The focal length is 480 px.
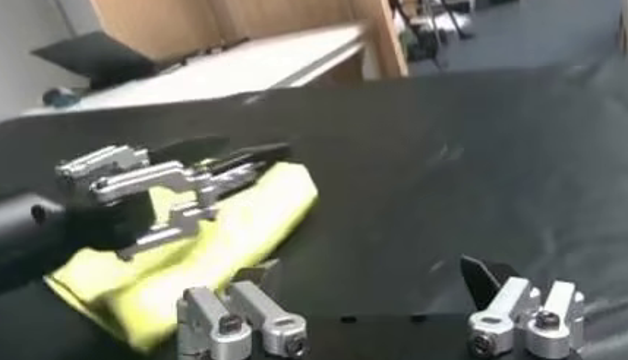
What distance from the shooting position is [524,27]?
145.64 inches

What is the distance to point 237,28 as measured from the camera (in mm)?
1864

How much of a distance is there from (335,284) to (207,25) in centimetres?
222.6

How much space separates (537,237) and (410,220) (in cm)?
9.8

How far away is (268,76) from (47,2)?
273.3 cm

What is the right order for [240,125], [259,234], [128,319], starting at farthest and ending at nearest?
[240,125], [259,234], [128,319]

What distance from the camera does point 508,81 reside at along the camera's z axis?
22.21 inches

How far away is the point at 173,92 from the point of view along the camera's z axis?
121.3 cm

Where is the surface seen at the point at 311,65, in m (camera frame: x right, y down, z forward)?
(-0.005, -0.276, 1.145)

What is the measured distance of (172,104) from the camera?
1085 millimetres

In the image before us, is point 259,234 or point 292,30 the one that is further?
point 292,30

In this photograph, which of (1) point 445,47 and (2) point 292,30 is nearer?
(2) point 292,30

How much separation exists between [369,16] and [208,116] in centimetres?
70.2

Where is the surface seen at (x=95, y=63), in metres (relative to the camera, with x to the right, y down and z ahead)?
(-0.717, -0.386, 1.622)

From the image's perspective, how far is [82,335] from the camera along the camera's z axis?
382mm

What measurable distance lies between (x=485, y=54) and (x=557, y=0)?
4.520 feet

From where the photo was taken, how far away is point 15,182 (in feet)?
2.92

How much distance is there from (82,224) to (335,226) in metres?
0.21

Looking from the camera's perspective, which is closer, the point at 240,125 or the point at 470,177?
the point at 470,177

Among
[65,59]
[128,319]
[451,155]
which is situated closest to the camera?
[128,319]

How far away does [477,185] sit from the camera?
0.39 m

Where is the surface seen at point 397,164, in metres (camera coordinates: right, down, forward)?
(0.083, -0.015, 0.468)

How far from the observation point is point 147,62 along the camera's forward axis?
1.61m
